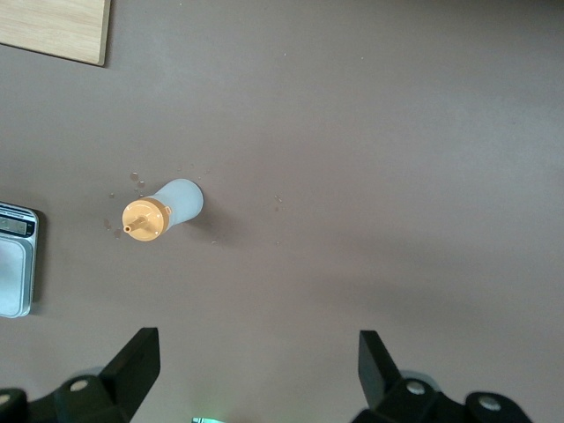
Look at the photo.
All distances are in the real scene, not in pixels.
(1) How much is the distance from the point at (166, 53) to the point at (196, 70)?
Solution: about 2.1 inches
(2) How much is the distance from the point at (363, 128) to the point at (441, 138)?
Solution: about 5.0 inches
(3) how far away is the point at (196, 70) from the camera in this shot
Solution: about 21.1 inches
(4) Now find how far the point at (189, 277) is from the point at (384, 239).
Solution: about 13.8 inches
(5) distance camera the point at (340, 131)
Solution: about 21.6 inches
